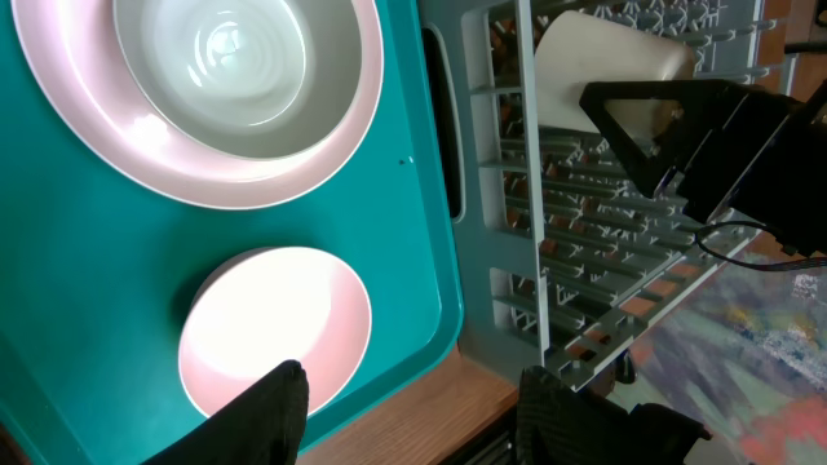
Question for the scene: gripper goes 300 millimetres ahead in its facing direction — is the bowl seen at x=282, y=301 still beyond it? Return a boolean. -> False
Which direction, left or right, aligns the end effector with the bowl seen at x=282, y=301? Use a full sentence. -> Measured against the claw, the bowl seen at x=282, y=301 lies left.
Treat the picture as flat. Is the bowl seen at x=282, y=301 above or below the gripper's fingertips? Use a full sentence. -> The bowl seen at x=282, y=301 appears above the gripper's fingertips in the picture.
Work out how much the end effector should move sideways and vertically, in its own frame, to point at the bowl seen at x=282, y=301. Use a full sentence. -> Aligning the claw with the bowl seen at x=282, y=301 in the end effector's frame takes 94 millimetres to the left and 102 millimetres down.
